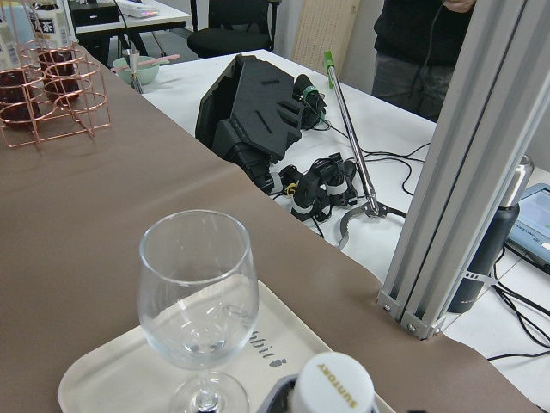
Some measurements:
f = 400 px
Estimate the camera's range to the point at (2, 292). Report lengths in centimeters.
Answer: 43.8 centimeters
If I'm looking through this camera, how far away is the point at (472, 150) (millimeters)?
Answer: 306 millimeters
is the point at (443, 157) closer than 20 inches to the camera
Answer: Yep
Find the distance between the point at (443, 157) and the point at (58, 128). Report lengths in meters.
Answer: 0.696 meters
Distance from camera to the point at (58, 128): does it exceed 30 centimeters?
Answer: Yep
